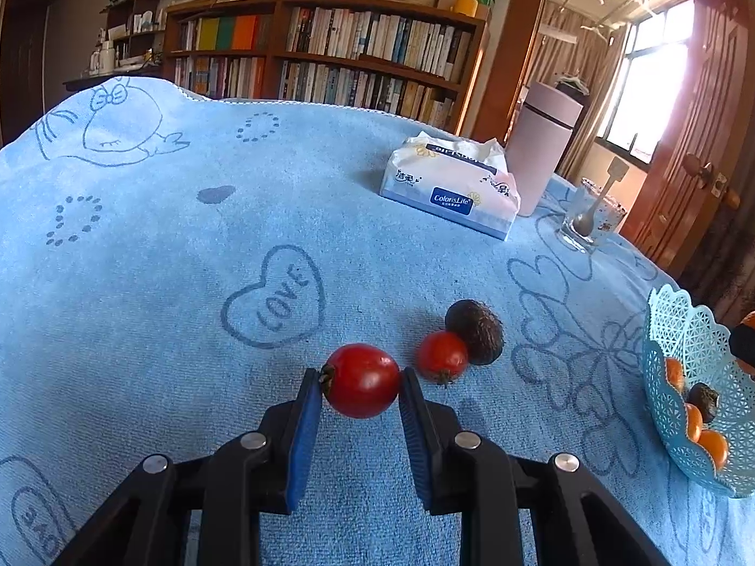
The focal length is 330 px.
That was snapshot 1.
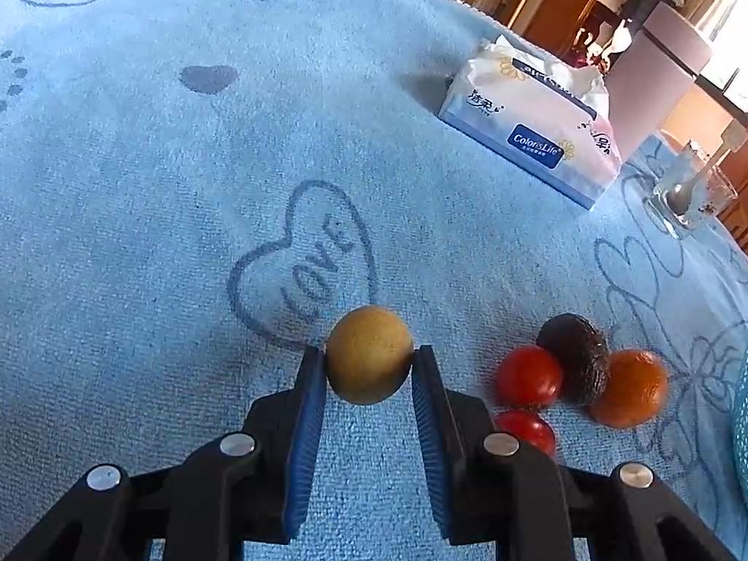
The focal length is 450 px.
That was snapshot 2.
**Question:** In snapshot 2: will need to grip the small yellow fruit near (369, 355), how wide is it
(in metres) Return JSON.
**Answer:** {"estimate_m": 0.023}

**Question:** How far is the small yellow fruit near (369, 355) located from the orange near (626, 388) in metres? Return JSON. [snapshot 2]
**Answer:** {"estimate_m": 0.120}

